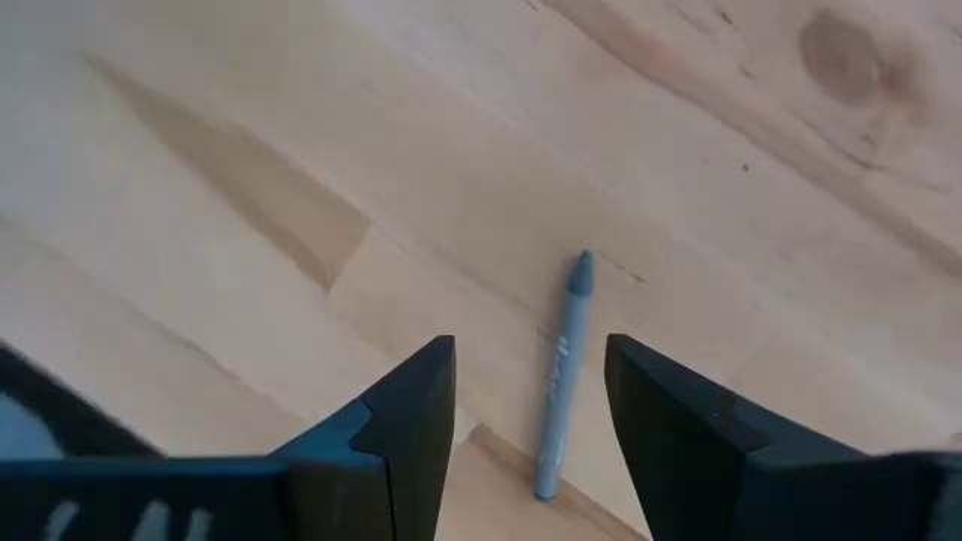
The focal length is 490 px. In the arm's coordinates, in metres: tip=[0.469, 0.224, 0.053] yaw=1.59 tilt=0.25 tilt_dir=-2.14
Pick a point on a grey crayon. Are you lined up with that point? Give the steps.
Grey crayon: at (568, 352)
Going straight down, the gripper lands at: (557, 293)
Gap right in the image ≈ 0.005 m
Gap up in the image ≈ -0.020 m
Image right, in the arm's axes = (cos(yaw), sin(yaw)) = (cos(1.59), sin(1.59)) = (-0.019, 1.000)
Image up, in the arm's axes = (-sin(yaw), cos(yaw)) = (-1.000, -0.019)
Move = gap right * image right + gap up * image up = 0.005 * (-0.019, 1.000) + (-0.020) * (-1.000, -0.019) = (0.020, 0.005) m
Target = tip + move = (0.469, 0.224) + (0.020, 0.005) = (0.489, 0.229) m
Length of the move = sqrt(0.020^2 + 0.005^2) = 0.021 m
Lined up (within 0.02 m)? 0.021 >= 0.02, so no
